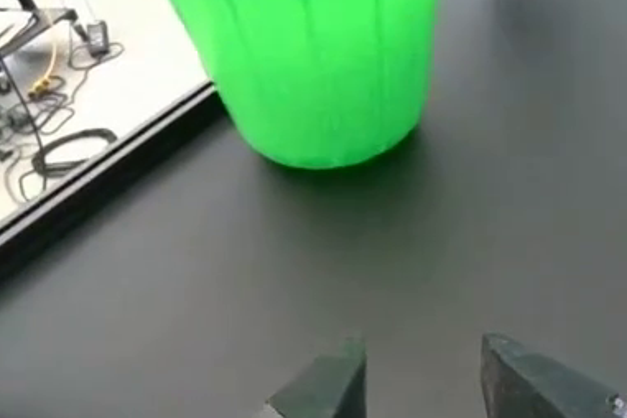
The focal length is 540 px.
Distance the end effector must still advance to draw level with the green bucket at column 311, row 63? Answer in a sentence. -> The forward distance from the fingertips along the tool axis to the green bucket at column 311, row 63 is 17.0 cm.
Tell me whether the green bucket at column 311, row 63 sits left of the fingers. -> Yes
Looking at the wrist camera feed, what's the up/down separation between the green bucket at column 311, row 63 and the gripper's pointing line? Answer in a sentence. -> In the wrist view, the vertical jog that puts the tool tip in line with the green bucket at column 311, row 63 is 6.3 cm up.
